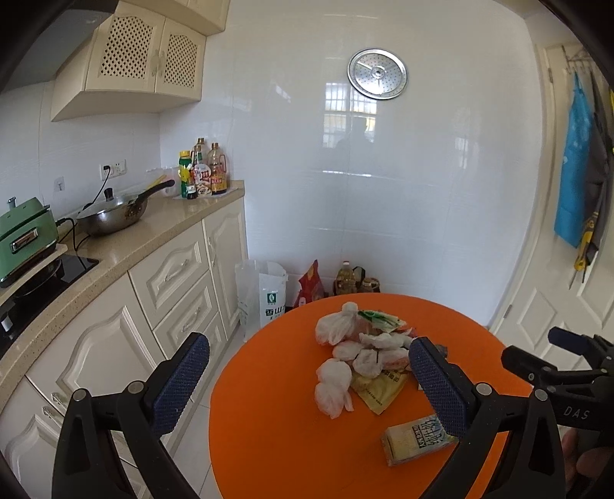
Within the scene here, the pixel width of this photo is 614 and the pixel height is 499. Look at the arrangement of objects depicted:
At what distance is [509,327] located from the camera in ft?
3.63

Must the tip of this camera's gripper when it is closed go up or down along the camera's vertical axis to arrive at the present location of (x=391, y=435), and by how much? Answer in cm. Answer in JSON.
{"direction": "down", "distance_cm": 20.7}

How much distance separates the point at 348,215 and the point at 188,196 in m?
0.81

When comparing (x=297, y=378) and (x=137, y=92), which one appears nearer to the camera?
(x=297, y=378)

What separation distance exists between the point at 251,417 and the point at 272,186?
109.0 centimetres

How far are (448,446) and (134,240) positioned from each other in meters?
0.96

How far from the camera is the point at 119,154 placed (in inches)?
35.15

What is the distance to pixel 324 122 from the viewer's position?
1.00 meters

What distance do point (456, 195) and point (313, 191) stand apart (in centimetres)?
73.4

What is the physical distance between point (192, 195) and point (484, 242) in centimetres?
157.8

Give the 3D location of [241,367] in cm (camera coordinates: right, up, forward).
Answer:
(-11.9, -18.5, 39.3)

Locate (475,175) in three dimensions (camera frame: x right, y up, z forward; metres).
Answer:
(0.841, 0.444, 0.955)

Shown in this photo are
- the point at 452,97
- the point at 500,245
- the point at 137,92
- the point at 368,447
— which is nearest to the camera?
the point at 368,447

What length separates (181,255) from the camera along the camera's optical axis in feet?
2.71

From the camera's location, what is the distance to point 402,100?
0.87 m

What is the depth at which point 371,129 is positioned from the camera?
97.6 cm

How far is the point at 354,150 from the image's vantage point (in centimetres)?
104.0

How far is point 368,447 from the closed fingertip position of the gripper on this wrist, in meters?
0.28

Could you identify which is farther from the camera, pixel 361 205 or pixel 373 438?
pixel 361 205

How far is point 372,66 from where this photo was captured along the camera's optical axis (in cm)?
80.0

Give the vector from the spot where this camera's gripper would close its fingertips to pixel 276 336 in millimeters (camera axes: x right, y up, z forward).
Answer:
(-63, -110, 335)

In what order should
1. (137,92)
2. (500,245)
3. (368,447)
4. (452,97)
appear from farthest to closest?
(500,245), (452,97), (137,92), (368,447)

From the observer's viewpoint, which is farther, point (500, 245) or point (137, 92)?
point (500, 245)

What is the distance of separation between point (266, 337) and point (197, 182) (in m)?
0.94

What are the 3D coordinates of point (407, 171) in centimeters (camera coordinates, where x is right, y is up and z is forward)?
(47.3, 43.8, 103.5)

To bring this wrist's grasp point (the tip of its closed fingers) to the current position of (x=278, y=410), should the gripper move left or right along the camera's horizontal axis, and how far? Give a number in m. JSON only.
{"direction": "left", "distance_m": 0.046}

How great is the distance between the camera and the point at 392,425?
0.973ft
